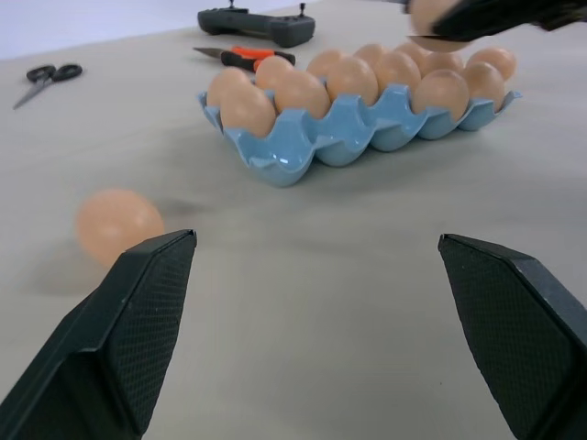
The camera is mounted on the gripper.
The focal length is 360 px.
greater camera distance (the spot at <142, 351>, the spot at <396, 115>): spot at <396, 115>
lens-to-egg carton located at <354, 137> distance (cm): 25.2
larger camera distance the spot at <456, 105> or the spot at <146, 305>: spot at <456, 105>
the spot at <558, 295> depth (cm): 6.5
